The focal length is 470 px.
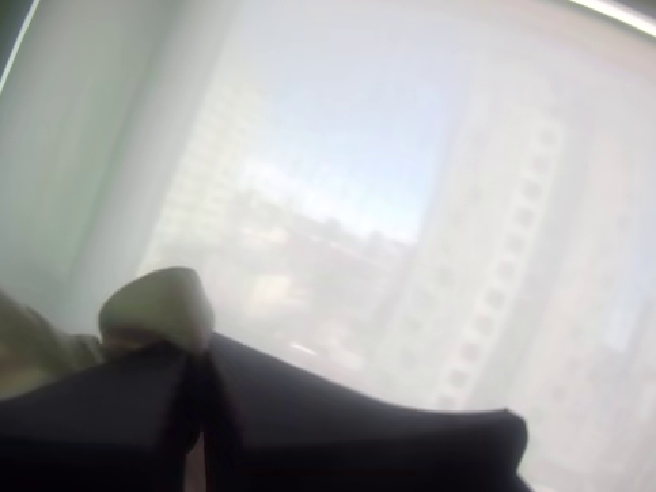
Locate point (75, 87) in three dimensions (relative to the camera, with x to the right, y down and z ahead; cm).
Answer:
(-59.5, -38.8, 96.1)

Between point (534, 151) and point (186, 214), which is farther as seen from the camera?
point (186, 214)

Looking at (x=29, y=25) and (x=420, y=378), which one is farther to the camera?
(x=29, y=25)

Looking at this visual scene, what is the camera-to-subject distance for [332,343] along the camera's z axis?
2.569 ft

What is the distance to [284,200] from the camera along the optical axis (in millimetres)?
819

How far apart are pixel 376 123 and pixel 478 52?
9.05 inches

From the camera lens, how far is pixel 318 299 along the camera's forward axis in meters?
0.79

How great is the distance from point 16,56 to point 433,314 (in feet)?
4.11

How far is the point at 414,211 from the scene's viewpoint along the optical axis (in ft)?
2.51

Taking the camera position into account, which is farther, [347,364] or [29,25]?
[29,25]

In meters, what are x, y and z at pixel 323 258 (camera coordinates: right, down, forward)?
(-0.007, 0.022, 0.795)

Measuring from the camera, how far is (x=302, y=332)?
79.7 centimetres

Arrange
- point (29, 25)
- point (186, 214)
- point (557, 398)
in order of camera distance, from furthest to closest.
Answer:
point (29, 25), point (186, 214), point (557, 398)

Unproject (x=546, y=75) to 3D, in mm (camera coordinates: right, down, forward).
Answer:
(400, -279, 716)

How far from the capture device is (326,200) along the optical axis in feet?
2.63

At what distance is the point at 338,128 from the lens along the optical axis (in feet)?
2.63

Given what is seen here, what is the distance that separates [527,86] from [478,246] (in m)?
0.29

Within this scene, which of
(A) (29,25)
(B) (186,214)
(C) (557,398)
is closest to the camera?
(C) (557,398)

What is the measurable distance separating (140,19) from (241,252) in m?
0.61

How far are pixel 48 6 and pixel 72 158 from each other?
20.38 inches

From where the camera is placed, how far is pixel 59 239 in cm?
93.9

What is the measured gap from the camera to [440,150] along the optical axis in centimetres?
75.9

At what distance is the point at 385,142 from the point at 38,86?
89.7 centimetres
